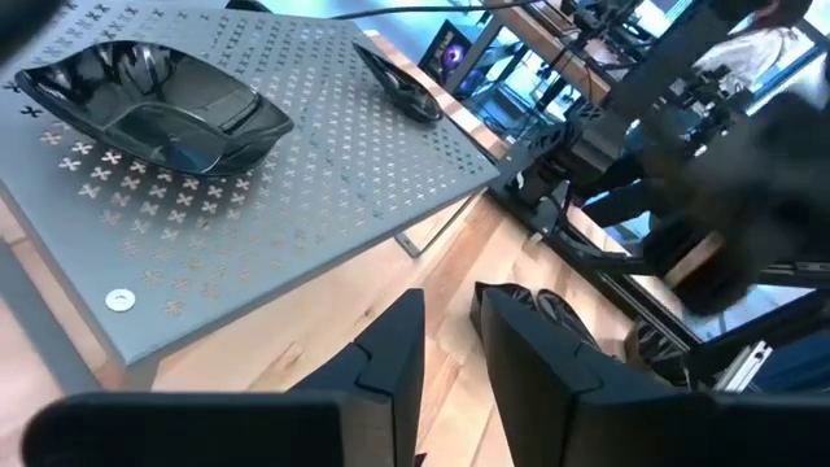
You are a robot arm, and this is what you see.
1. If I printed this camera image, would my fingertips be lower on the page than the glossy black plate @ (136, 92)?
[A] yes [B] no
A
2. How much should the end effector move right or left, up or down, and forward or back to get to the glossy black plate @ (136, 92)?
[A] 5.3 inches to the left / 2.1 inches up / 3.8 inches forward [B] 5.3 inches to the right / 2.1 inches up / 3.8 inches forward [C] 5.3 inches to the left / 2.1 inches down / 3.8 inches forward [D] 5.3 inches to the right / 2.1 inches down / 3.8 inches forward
A
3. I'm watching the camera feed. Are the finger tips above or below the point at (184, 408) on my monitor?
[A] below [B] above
B
